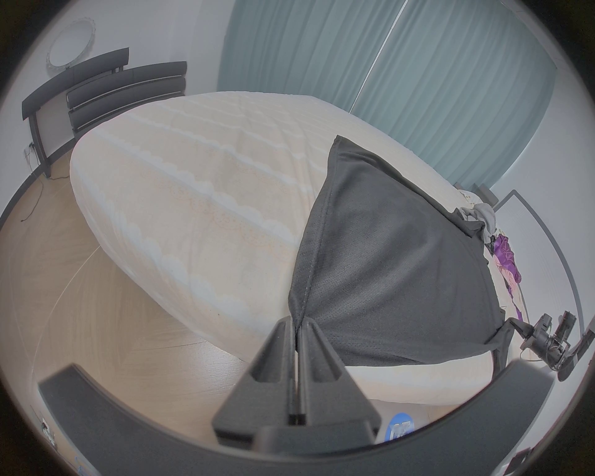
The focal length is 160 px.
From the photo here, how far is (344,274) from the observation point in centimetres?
13.7

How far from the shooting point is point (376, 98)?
3.436ft

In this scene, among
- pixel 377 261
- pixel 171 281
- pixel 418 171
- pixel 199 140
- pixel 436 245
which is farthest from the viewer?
pixel 418 171

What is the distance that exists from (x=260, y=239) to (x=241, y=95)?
24.27 inches

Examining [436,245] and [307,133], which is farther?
[307,133]

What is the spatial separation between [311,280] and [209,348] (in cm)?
46.1

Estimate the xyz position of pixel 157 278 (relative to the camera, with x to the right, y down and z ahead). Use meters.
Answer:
(-0.121, 0.035, 0.110)

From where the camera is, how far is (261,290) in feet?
0.37

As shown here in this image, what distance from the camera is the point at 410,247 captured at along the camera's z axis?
19.4 centimetres

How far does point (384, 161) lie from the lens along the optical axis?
31.7 cm

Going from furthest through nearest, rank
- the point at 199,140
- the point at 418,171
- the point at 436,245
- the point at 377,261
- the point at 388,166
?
the point at 418,171 → the point at 388,166 → the point at 436,245 → the point at 199,140 → the point at 377,261

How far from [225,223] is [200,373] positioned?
0.48 metres

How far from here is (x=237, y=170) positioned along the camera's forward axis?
0.569ft

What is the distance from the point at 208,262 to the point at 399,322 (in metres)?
0.18

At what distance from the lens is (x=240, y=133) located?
23.4 centimetres

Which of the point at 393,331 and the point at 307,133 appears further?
the point at 307,133

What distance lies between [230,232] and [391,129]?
1.72 meters

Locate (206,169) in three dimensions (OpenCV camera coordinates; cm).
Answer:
(-10.2, -7.8, 15.9)

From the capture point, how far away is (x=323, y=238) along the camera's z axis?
15.1 cm

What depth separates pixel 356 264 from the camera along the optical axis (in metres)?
0.15

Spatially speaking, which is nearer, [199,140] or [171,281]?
[171,281]

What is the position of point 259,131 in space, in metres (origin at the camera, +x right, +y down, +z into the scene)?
(-0.069, -0.195, 0.257)

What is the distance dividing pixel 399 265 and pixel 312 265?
0.377 feet
